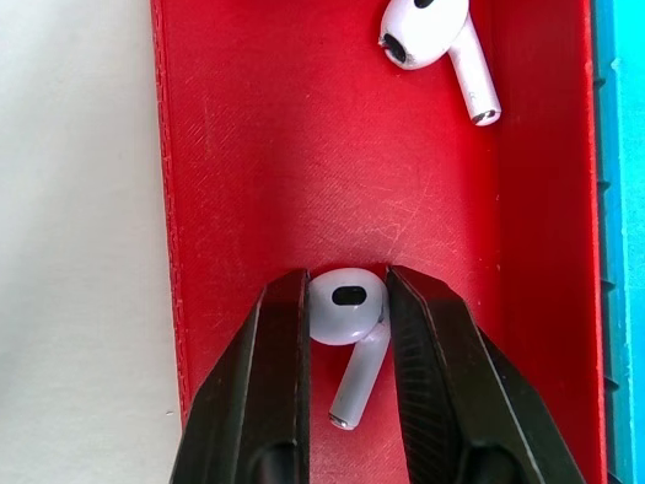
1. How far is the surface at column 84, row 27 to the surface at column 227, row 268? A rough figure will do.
approximately 6 cm
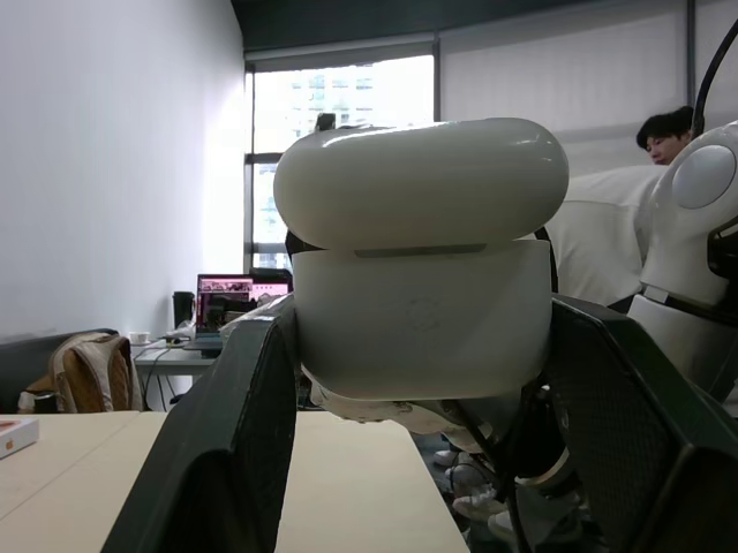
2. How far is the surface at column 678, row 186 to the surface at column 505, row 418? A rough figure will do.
approximately 17 cm
